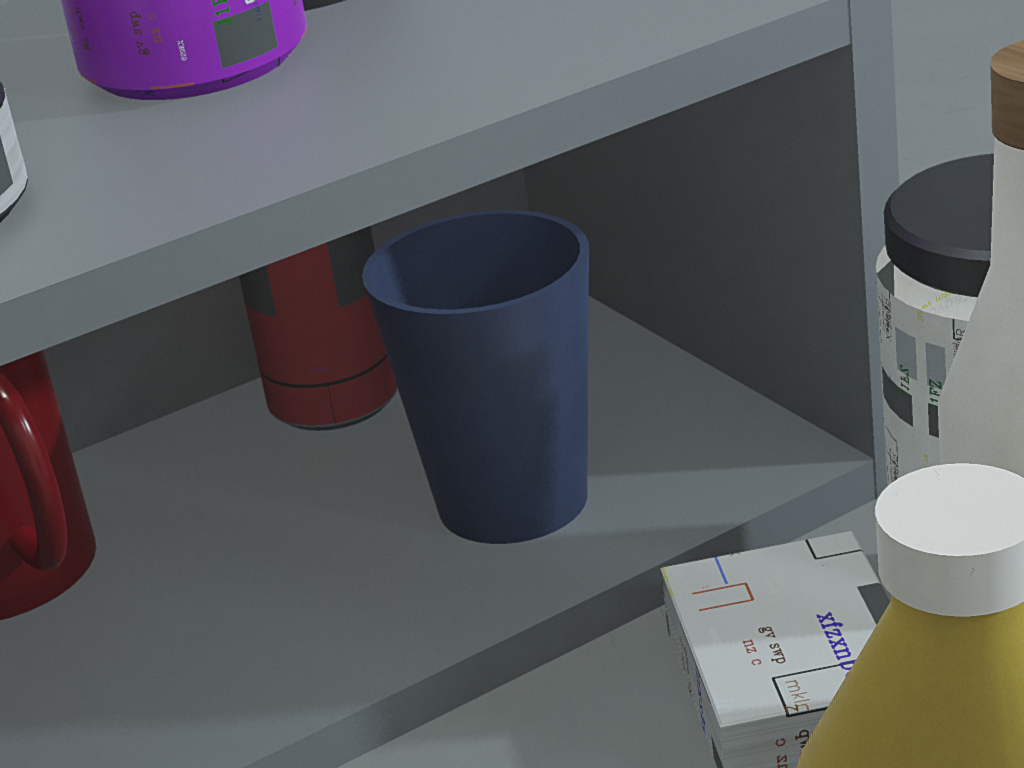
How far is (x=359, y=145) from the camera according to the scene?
0.604 m

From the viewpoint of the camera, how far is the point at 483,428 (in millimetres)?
699

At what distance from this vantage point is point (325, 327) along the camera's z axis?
788 mm

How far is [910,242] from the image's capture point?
60.0cm

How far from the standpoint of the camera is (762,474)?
74.6 centimetres

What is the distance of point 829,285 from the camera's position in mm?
729

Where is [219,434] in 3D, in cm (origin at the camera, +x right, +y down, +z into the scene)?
(-11.5, 2.0, 82.3)

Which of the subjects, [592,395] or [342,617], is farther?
[592,395]

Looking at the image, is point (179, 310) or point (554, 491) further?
point (179, 310)

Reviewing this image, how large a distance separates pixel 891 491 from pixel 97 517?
457mm

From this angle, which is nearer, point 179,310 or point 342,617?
point 342,617

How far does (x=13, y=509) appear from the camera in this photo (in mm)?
714

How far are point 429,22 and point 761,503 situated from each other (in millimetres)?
201

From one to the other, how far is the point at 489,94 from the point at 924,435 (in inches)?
6.49

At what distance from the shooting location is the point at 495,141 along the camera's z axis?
60.8cm

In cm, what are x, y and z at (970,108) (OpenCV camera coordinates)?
(22.9, -13.7, 104.4)

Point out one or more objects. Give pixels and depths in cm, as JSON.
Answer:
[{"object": "box", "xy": [770, 641], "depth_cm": 64.3}]

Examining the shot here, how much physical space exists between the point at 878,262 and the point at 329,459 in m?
0.252
